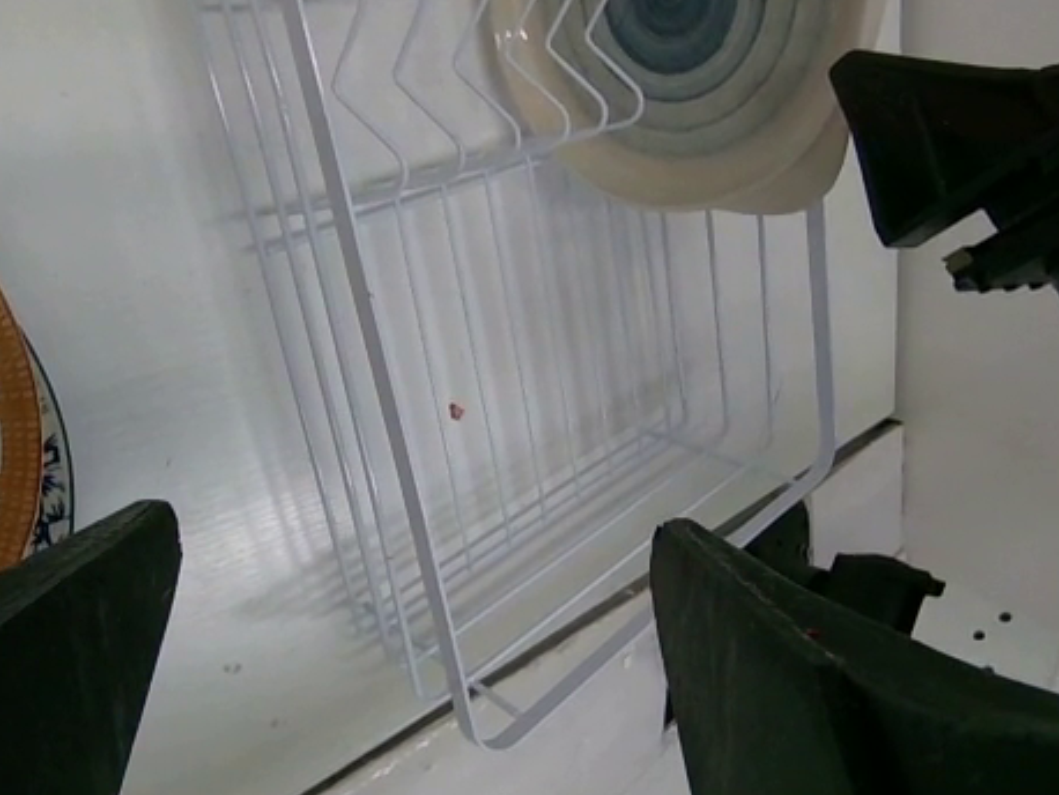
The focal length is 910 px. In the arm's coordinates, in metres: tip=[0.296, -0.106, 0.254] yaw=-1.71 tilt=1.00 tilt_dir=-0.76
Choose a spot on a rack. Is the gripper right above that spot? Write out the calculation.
Rack: at (542, 370)
Going straight down, the gripper lands at: (50, 424)
Gap right in the picture ≈ 0.300 m
Gap up in the picture ≈ 0.001 m
Picture right, in the arm's axes = (cos(yaw), sin(yaw)) = (cos(-1.71), sin(-1.71)) = (-0.139, -0.990)
Picture up, in the arm's axes = (-sin(yaw), cos(yaw)) = (0.990, -0.139)
Move = gap right × picture right + gap up × picture up = 0.300 × (-0.139, -0.990) + 0.001 × (0.990, -0.139) = (-0.041, -0.297) m
New position = tip + move = (0.296, -0.106) + (-0.041, -0.297) = (0.255, -0.403) m
Distance to move = √((-0.041)² + (-0.297)²) = 0.300 m
Lined up (within 0.02 m)? 0.300 ≥ 0.02, so no
